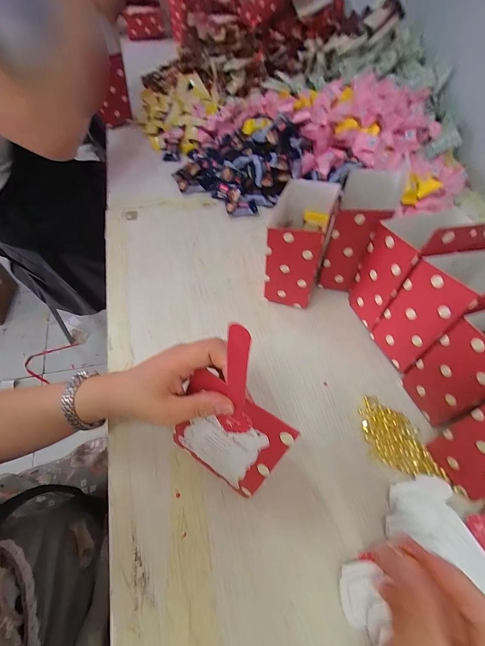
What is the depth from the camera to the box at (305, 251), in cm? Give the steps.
Edge pixels: (311, 180), (280, 304)
Real span across the view: about 17.0 cm
Apparent span = sqrt((311 - 280)^2 + (304 - 180)^2) = 128 px
Focal length: about 290 px
Distance = focal length * real span / apparent span = 290 * 17.0 / 128 = 38.5 cm
